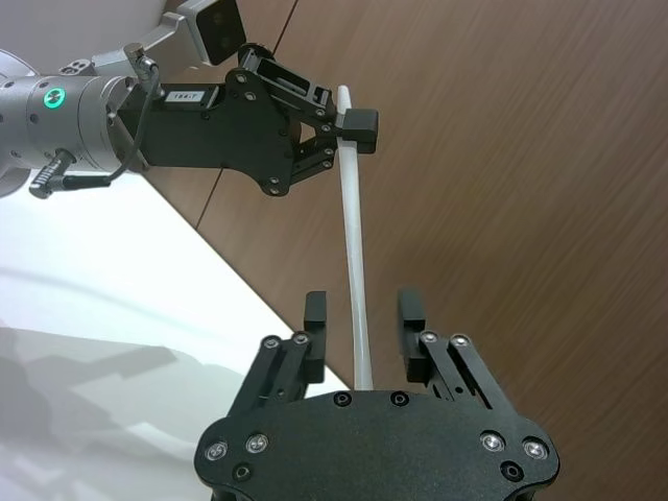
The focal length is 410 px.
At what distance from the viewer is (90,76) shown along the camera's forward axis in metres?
0.28

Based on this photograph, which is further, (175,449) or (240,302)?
(240,302)

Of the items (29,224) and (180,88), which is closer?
(180,88)

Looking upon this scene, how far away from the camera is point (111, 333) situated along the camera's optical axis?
44.7cm

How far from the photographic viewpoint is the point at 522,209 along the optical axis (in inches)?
17.33

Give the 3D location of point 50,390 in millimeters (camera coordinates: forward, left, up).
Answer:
(354, 249, -123)

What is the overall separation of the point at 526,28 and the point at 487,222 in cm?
21.7

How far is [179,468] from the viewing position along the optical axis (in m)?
0.35

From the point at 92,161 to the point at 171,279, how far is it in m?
0.37

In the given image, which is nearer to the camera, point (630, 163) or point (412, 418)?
point (412, 418)

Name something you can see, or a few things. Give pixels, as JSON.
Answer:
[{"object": "straw", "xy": [357, 262]}]

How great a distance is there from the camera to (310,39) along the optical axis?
2.067 ft

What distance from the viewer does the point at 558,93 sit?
42.7cm

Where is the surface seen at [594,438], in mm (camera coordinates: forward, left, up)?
(390, -248, -181)

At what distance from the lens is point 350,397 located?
0.394 feet

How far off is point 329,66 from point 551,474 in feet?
1.99

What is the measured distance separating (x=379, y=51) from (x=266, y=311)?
1.358 feet

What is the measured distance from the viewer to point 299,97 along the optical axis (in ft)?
0.71
